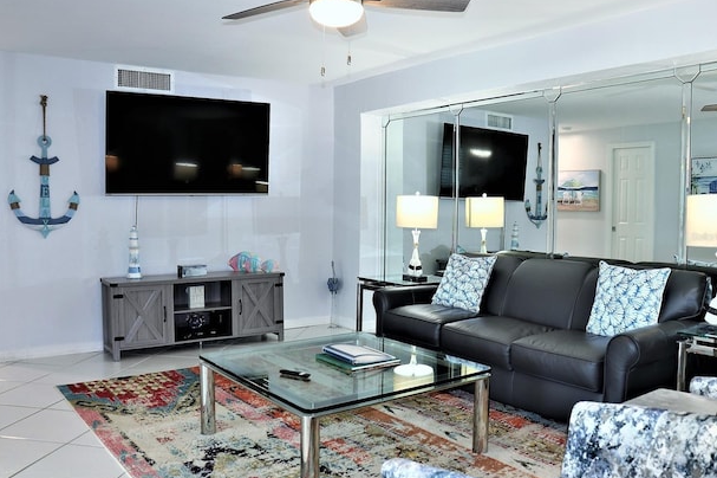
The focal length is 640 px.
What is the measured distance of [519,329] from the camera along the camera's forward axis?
13.1 feet

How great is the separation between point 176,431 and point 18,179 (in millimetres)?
2793

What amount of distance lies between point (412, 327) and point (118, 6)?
2759 millimetres

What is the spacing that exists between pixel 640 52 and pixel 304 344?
267 centimetres

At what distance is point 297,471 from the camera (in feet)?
9.63

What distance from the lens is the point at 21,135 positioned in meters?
5.04

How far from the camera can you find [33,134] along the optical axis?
508 centimetres

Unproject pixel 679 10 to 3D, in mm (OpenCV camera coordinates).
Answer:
(1851, -1317, 3685)

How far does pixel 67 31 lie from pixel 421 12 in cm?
241

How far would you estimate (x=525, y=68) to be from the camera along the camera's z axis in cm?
453

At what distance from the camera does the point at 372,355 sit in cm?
330

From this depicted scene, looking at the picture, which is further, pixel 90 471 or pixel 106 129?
pixel 106 129

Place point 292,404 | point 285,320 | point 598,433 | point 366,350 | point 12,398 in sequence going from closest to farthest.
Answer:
point 598,433 → point 292,404 → point 366,350 → point 12,398 → point 285,320

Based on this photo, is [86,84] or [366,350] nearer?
[366,350]

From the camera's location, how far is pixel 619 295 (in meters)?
3.75

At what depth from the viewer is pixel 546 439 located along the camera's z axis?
131 inches

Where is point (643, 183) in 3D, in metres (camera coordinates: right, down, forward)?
(1.87, -0.36, 4.21)

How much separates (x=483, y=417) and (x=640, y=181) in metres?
2.05

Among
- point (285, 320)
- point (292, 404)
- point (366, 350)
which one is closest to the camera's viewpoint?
point (292, 404)

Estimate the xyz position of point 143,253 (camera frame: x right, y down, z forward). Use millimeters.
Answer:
(-1878, 129, 5574)

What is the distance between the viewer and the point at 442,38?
4552 mm

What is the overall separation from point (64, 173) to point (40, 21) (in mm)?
1443

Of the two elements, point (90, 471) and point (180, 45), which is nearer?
point (90, 471)
